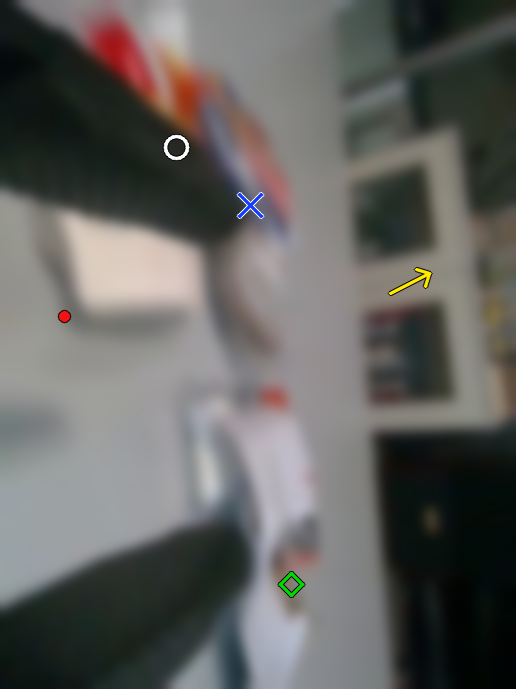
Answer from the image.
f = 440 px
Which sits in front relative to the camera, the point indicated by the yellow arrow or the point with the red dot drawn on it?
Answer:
The closer one is the point with the red dot drawn on it.
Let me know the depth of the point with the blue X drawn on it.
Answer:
Roughly 325 mm from the viewpoint.
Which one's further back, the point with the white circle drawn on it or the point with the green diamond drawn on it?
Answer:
Looks like the point with the green diamond drawn on it.
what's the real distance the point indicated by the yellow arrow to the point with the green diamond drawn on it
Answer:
Around 823 mm.
